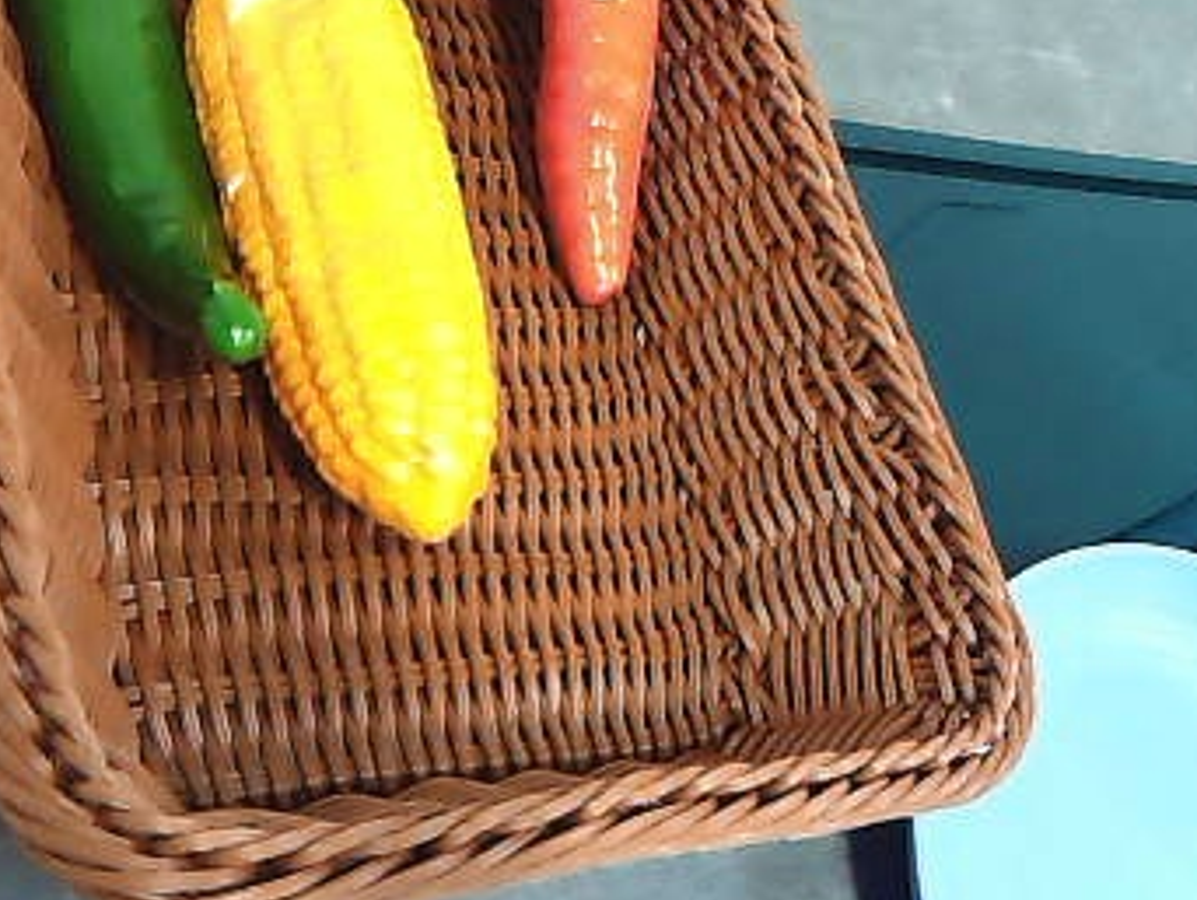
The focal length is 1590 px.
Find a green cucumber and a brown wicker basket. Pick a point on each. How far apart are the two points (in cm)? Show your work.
Green cucumber: at (113, 64), depth ~ 31.3 cm
Brown wicker basket: at (736, 569), depth ~ 36.5 cm
Gap in the image plane ~ 15.3 cm
Depth gap = 36.5 - 31.3 = 5.2 cm
Total distance = sqrt(gap in the image plane**2 + depth gap**2) = sqrt(15.3**2 + 5.2**2) = 16.2 cm
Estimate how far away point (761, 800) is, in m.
0.288
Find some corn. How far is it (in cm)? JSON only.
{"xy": [351, 218], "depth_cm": 30.4}
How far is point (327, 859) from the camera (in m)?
0.241
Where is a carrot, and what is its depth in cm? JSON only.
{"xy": [600, 29], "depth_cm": 37.3}
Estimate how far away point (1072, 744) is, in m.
0.416
